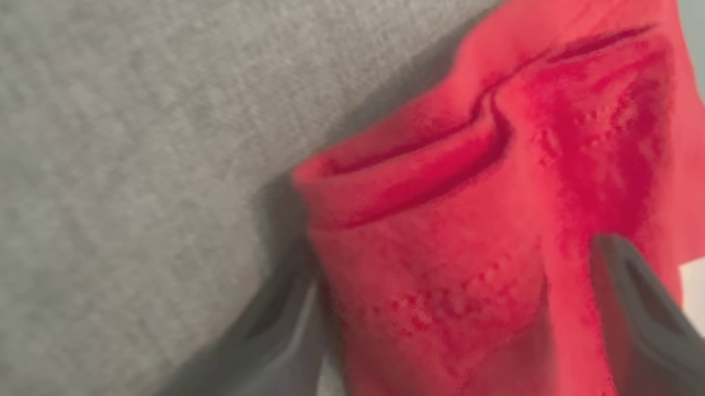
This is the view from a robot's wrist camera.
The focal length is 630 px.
Query: Pixel (x=410, y=67) is how far from the camera?
Result: 10.8cm.
Query: Is pixel (x=332, y=340) less than 20cm out from the lens? Return a boolean.
Result: True
Query: Pixel (x=29, y=46) is how far from the camera?
Result: 6.8cm.
Query: In the actual world, pixel (x=332, y=340) is how far from pixel (x=454, y=48)?
Result: 5.9cm.
Query: what is distance of pixel (x=267, y=319) to the camera
Result: 8.4cm.
